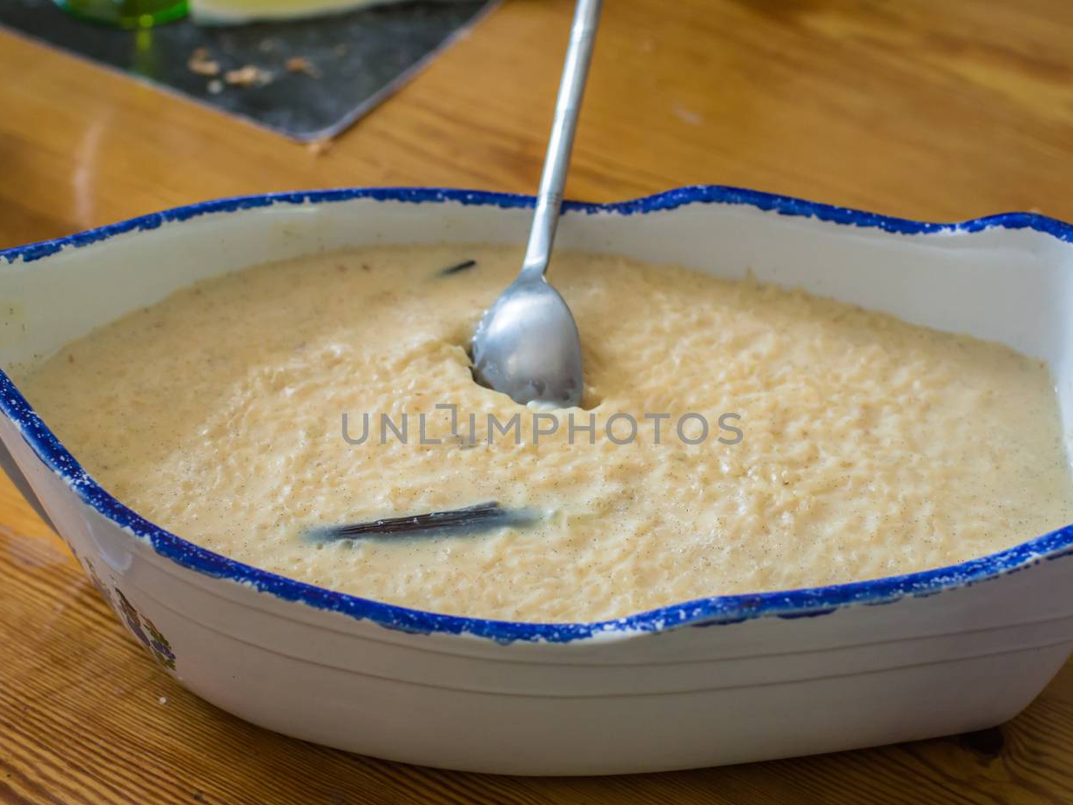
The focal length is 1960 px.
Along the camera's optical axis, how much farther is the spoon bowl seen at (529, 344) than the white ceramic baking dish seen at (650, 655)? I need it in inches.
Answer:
4.2 inches
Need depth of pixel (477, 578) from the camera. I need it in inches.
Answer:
20.9 inches
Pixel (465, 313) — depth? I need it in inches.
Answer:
24.5 inches
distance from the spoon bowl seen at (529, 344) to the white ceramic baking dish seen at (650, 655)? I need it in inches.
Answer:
5.5 inches
